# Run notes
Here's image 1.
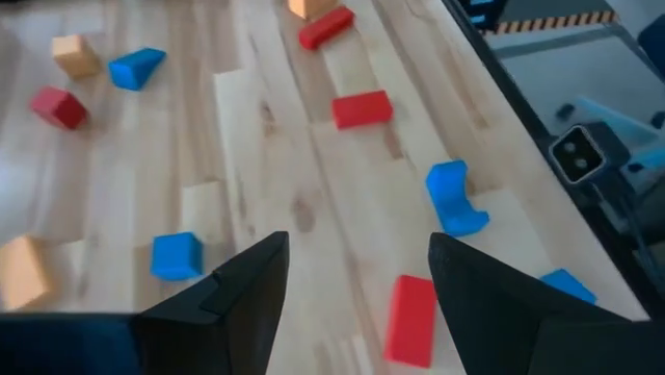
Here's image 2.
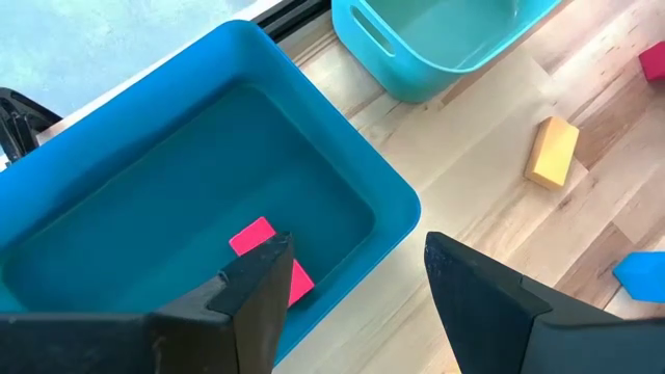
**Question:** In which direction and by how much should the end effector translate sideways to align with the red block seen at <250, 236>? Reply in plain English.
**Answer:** For the fingers to line up with the red block seen at <250, 236>, the hand should shift 6.9 cm to the left.

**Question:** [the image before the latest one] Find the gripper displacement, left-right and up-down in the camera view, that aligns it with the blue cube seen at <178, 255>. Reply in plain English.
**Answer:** Lining up the fingers on the blue cube seen at <178, 255> means moving them 13.4 cm to the left and 8.2 cm down.

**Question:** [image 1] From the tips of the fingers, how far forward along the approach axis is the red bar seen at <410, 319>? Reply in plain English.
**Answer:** The red bar seen at <410, 319> lies ahead of the gripper tips, along the gripper axis, by 10.1 cm.

